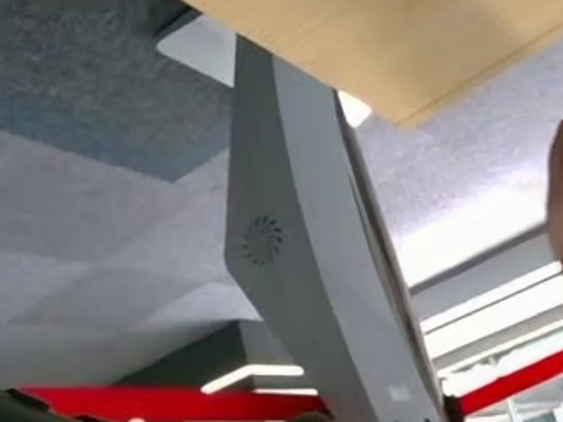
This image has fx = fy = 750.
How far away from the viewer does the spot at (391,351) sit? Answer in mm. 1349 mm
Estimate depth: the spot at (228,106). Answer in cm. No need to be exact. 191 cm
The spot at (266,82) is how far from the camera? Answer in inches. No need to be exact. 58 in
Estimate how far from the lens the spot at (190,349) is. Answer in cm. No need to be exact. 348 cm
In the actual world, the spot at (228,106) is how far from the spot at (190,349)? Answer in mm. 1818 mm
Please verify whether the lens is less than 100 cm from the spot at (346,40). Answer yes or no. Yes
